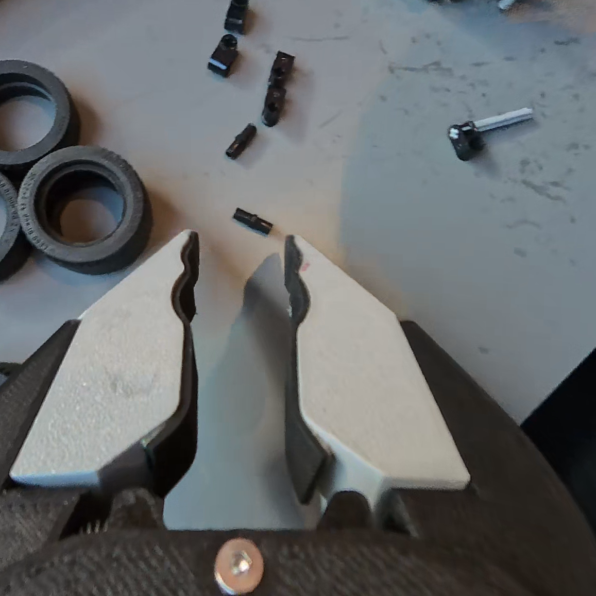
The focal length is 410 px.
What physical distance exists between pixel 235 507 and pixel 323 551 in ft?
0.37

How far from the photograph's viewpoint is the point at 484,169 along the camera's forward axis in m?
0.19

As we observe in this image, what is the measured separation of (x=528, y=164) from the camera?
19.5cm

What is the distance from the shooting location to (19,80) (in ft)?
0.46

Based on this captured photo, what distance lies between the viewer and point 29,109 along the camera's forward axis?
149 mm

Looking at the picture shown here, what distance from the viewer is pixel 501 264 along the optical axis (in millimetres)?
188

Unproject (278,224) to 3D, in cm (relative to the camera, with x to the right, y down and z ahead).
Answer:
(-1.0, -3.1, 16.8)

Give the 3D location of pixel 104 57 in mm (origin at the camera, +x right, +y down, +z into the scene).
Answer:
(-81, -100, 158)

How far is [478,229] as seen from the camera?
187 millimetres

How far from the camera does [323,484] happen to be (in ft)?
0.25

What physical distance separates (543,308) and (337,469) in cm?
15.4

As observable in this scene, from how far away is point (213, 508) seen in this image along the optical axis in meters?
0.15

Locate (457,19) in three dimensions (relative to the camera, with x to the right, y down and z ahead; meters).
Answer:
(0.071, -0.128, 0.195)

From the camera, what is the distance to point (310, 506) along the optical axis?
16.1 cm
